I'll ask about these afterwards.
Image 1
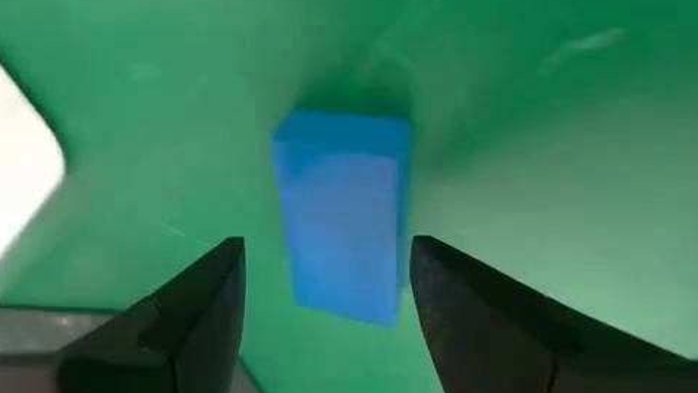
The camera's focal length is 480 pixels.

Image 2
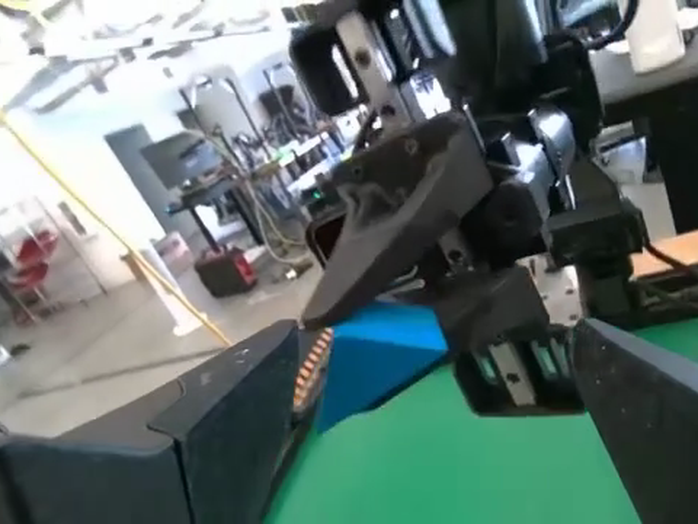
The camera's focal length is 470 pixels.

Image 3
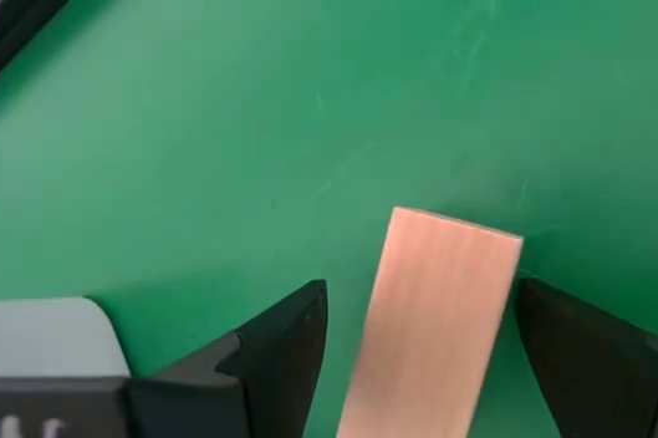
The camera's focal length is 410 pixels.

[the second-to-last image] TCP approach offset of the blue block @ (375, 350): 0.2 in
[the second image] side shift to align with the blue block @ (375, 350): left: 0.5 in
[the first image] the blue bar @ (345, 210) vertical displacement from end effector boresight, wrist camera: up: 0.4 in
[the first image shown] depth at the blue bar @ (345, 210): 4.3 in
